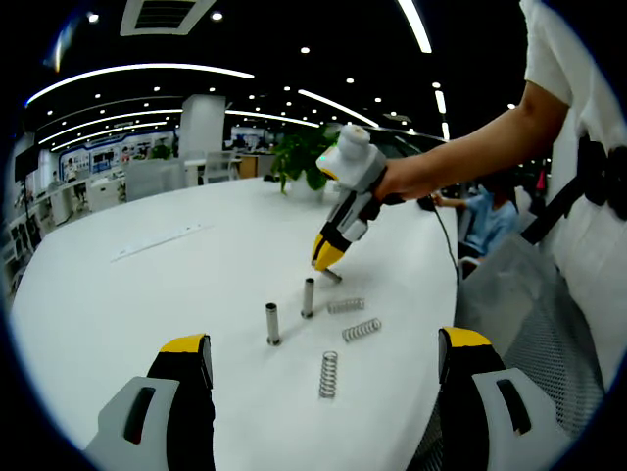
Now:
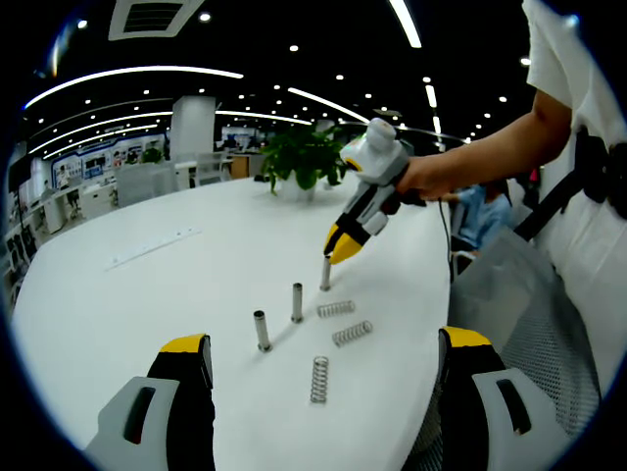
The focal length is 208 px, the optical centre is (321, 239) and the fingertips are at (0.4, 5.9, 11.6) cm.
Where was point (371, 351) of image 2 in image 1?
[381, 348]
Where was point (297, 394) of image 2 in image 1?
[305, 390]
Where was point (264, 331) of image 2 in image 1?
[274, 324]
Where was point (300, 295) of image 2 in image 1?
[311, 291]
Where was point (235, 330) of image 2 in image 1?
[244, 324]
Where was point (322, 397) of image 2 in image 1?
[331, 392]
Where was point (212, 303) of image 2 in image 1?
[219, 298]
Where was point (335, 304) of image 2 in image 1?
[345, 301]
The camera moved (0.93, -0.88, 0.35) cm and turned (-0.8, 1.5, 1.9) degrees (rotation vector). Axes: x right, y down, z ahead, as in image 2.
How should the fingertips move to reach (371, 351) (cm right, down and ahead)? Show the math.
In image 1: (381, 348)
Lens distortion: too large to triangulate
Depth by eye ≈ 22.3 cm
Right of the camera ≈ 6.2 cm
Down from the camera ≈ 13.7 cm
From the fingertips = (right, down, depth) − fingertips = (6.2, 13.7, 22.3) − (0.4, 5.9, 11.6) = (5.8, 7.8, 10.7) cm
Is that point where the fingertips would close? no
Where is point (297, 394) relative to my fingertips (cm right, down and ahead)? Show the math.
In image 1: (305, 390)
Lens distortion: too large to triangulate
Depth by eye ≈ 16.6 cm
Right of the camera ≈ -2.4 cm
Down from the camera ≈ 15.6 cm
From the fingertips = (right, down, depth) − fingertips = (-2.4, 15.6, 16.6) − (0.4, 5.9, 11.6) = (-2.8, 9.7, 5.0) cm
Is that point where the fingertips would close? no
